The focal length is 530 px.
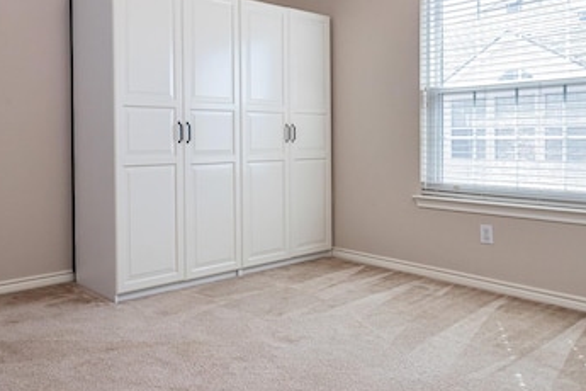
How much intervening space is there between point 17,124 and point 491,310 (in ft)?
9.96

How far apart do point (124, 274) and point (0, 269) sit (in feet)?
2.73

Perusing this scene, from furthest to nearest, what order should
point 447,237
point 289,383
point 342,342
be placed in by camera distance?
1. point 447,237
2. point 342,342
3. point 289,383

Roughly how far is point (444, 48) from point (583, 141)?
1032 mm

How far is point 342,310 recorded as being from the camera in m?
3.13

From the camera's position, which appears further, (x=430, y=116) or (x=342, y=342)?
(x=430, y=116)

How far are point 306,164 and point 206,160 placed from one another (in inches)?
39.2

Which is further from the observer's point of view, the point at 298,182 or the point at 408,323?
the point at 298,182

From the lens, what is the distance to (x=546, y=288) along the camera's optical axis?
3426 millimetres

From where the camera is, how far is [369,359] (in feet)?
8.12

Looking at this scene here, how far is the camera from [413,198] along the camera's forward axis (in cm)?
392

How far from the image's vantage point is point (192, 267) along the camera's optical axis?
343 centimetres

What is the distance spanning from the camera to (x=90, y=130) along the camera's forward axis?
3161 mm

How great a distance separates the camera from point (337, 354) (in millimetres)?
2505

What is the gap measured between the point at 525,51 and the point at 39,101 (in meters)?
3.04

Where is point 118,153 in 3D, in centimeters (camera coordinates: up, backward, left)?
(24, -297, 103)

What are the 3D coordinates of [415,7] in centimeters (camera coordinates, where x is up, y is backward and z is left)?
(133, -379, -84)

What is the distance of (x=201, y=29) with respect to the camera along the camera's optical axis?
3327mm

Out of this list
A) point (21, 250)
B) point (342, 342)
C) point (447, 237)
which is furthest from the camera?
point (447, 237)

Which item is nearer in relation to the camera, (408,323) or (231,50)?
(408,323)

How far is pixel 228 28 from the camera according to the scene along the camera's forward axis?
348 centimetres

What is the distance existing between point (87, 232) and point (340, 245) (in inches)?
80.5

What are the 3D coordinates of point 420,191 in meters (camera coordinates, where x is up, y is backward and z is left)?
(0.04, -3.89, -0.86)
